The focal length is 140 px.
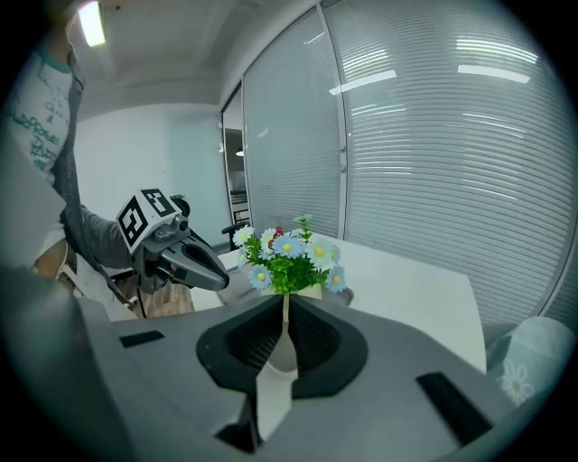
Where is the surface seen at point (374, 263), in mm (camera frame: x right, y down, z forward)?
(286, 117, 409)

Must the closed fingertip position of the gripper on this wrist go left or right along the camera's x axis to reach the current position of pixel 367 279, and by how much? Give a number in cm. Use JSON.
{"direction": "right", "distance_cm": 22.6}

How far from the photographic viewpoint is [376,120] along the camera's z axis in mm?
432

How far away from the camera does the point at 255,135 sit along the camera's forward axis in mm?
1106

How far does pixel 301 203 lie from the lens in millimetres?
890

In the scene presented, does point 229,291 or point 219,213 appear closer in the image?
point 229,291

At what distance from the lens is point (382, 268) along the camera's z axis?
0.377 m

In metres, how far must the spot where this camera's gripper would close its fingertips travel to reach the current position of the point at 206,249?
0.186

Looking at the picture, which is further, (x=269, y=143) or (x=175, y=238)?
(x=269, y=143)

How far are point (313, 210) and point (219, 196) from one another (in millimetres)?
1860

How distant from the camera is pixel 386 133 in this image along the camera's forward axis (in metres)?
0.425

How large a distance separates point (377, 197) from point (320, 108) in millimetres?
563

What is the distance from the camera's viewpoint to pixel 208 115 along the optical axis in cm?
161.4

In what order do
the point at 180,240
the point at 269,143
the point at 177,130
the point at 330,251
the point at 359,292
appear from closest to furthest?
1. the point at 330,251
2. the point at 180,240
3. the point at 359,292
4. the point at 269,143
5. the point at 177,130

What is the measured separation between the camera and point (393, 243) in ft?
1.719

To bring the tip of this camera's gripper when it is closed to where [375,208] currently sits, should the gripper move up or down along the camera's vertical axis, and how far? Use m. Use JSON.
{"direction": "up", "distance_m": 0.141}

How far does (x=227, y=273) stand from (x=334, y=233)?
0.653 m

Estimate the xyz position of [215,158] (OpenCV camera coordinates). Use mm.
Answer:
(-1178, -1121, 1897)

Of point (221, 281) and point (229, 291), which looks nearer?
point (221, 281)

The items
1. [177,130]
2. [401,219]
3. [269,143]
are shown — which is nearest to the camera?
[401,219]

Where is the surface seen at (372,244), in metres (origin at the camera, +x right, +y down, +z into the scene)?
(0.406, 0.077, 0.604)

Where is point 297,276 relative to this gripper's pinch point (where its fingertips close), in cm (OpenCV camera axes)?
(2.0, 2.2, 9.9)

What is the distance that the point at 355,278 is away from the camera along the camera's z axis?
1.152 ft

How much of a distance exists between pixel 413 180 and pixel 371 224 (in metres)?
0.261

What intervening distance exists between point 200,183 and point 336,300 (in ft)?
7.654

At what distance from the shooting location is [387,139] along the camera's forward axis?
0.428m

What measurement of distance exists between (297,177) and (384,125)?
1.840 ft
